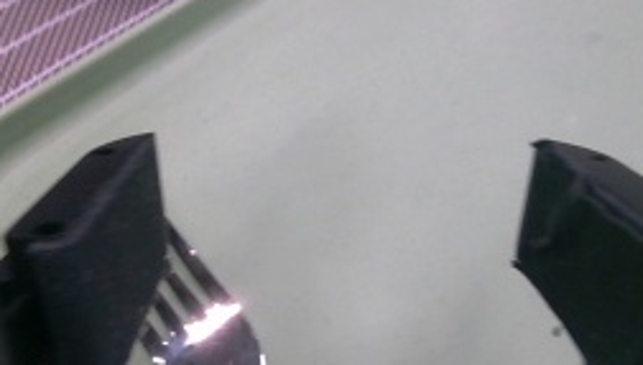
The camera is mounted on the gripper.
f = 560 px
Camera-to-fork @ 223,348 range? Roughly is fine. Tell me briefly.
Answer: About 136 mm.
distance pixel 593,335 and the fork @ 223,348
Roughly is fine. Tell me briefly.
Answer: Looks like 85 mm.
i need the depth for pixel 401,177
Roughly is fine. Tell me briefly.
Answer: 167 mm or so.
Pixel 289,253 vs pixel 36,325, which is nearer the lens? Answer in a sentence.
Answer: The closer one is pixel 36,325.
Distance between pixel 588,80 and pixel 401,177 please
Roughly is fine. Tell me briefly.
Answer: 84 mm
